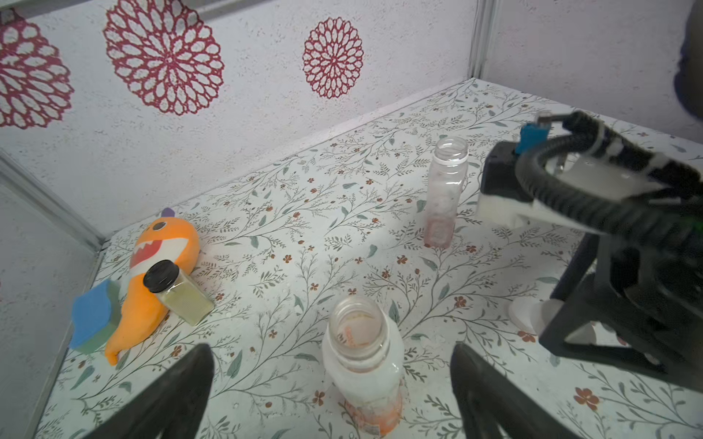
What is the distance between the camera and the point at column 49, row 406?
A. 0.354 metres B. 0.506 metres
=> A.
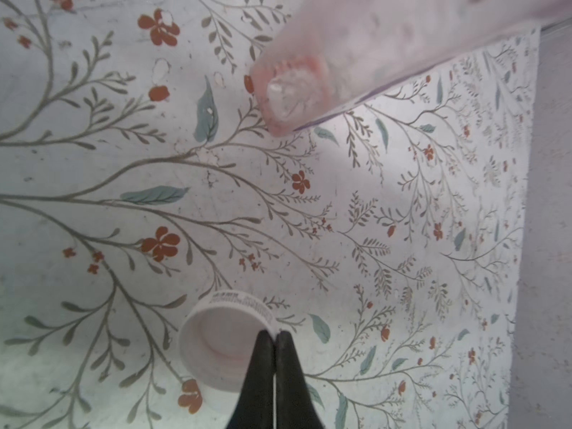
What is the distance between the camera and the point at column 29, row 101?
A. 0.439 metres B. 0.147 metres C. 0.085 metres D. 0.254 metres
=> C.
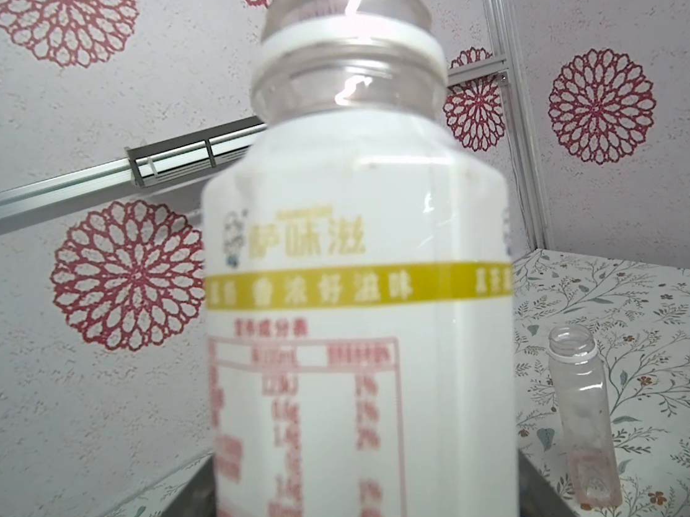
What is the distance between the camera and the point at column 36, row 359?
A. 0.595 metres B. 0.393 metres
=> A.
